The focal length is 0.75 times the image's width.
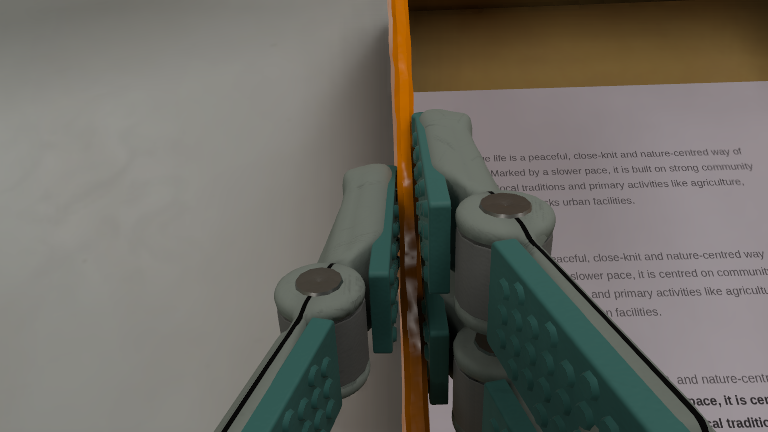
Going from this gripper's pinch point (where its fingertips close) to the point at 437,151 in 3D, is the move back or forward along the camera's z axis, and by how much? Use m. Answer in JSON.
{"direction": "back", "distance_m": 0.021}

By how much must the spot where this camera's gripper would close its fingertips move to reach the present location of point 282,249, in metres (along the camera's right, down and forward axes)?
(-0.059, 0.015, 0.176)

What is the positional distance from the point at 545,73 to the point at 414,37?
0.265 feet

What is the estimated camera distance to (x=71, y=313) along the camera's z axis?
297 millimetres

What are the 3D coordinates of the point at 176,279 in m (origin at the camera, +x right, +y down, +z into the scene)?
(-0.108, 0.033, 0.302)

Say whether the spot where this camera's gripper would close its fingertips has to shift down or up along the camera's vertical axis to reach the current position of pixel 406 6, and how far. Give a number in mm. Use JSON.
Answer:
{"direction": "up", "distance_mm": 58}

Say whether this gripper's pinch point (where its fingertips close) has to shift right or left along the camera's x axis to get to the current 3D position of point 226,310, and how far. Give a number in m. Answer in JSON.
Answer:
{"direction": "left", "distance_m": 0.085}

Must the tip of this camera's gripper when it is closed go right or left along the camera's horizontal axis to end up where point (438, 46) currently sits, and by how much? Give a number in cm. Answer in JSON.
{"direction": "right", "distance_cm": 2.7}

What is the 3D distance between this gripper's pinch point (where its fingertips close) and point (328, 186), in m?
0.196

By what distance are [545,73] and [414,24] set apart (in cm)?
8.5

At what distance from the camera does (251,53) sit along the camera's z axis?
367 mm

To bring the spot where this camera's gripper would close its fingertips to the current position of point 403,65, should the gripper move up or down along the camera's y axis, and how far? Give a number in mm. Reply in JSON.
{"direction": "up", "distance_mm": 40}

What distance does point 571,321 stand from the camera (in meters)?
0.065

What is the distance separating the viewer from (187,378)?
0.915 feet

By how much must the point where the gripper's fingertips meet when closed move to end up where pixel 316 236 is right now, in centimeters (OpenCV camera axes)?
(-4.1, 0.8, 17.8)

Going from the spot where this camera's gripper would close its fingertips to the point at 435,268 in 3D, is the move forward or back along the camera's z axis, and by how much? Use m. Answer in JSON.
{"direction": "back", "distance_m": 0.033}

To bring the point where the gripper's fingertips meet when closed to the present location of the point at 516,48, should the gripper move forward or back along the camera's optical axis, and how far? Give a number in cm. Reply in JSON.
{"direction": "forward", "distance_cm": 21.5}

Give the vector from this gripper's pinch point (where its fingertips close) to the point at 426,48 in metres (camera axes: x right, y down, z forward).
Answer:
(0.020, -0.103, 0.217)

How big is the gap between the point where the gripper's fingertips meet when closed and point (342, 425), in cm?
16.6

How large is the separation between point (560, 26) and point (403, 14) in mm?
234
